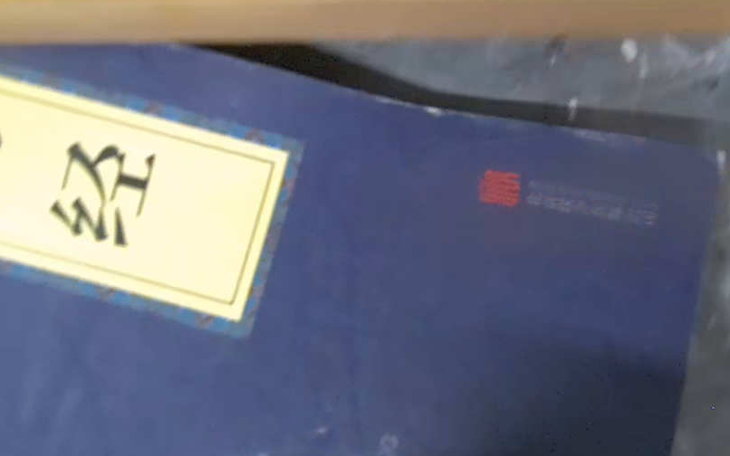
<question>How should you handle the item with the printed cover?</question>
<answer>Grip it gently, without bending the cover.</answer>
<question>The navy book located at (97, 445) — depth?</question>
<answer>Roughly 118 mm.</answer>
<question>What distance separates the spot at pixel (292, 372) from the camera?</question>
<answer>That's 110 mm.</answer>
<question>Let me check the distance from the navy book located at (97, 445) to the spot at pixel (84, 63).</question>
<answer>About 67 mm, straight-line.</answer>
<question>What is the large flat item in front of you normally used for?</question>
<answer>It looks like a book, which is normally used for reading.</answer>
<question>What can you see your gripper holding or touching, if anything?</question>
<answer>Nothing; no gripper is visible.</answer>
